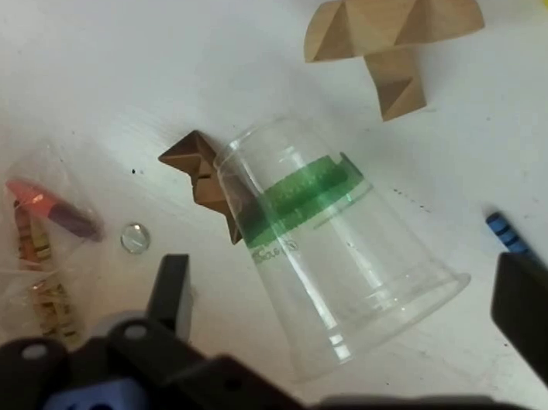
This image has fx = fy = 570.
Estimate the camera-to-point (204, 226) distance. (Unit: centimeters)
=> 32.7 centimeters.
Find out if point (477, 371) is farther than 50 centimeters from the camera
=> No.
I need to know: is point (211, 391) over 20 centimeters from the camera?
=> No.
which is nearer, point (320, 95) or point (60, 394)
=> Point (60, 394).
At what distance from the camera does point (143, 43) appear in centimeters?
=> 31.3 centimeters.
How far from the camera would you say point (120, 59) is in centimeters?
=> 31.9 centimeters.
